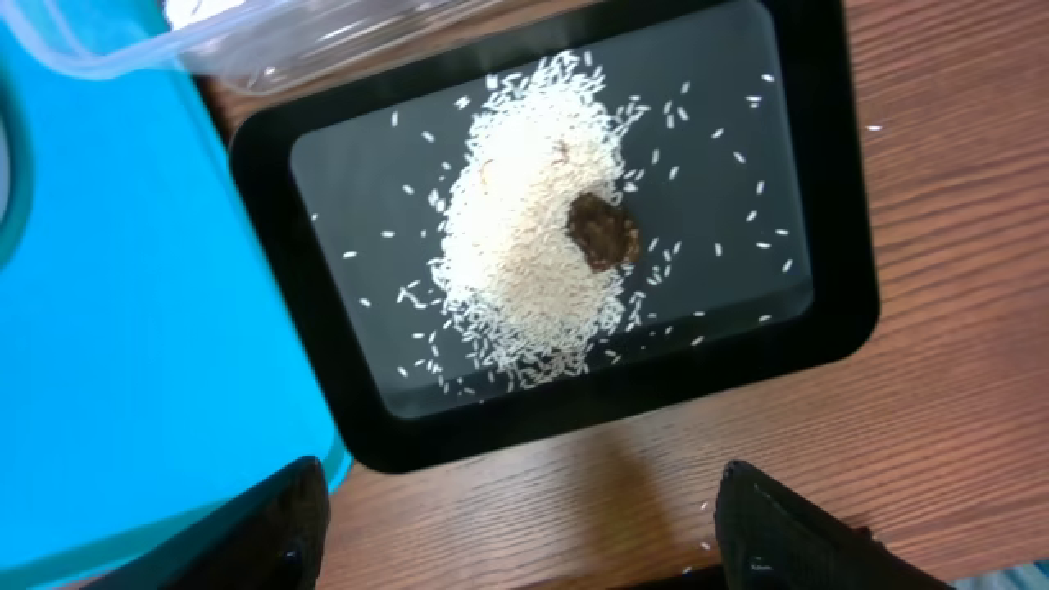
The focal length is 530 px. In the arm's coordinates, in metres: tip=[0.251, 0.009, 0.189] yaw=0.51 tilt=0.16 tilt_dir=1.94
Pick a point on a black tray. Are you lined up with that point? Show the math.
Black tray: pixel (325, 164)
Where the gripper would land: (513, 262)
Error right in the picture ≈ -0.097 m
Error up in the picture ≈ 0.048 m
Picture right, in the arm's axes = (cos(yaw), sin(yaw)) = (cos(0.51), sin(0.51)) = (0.873, 0.488)
Picture up, in the arm's axes = (-sin(yaw), cos(yaw)) = (-0.488, 0.873)
Move = error right * picture right + error up * picture up = -0.097 * (0.873, 0.488) + 0.048 * (-0.488, 0.873) = (-0.108, -0.005) m
New position = tip + move = (0.251, 0.009) + (-0.108, -0.005) = (0.143, 0.004) m
Length of the move = sqrt((-0.108)^2 + (-0.005)^2) = 0.108 m
Lined up (within 0.02 m)? 0.108 >= 0.02, so no
